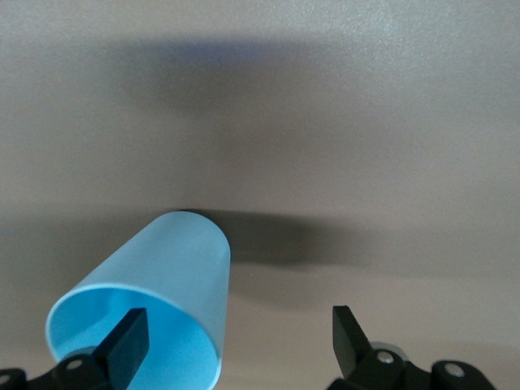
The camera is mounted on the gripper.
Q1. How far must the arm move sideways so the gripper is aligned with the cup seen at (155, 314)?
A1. 5.4 centimetres left

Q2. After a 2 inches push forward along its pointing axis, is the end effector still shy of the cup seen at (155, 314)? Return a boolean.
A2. False

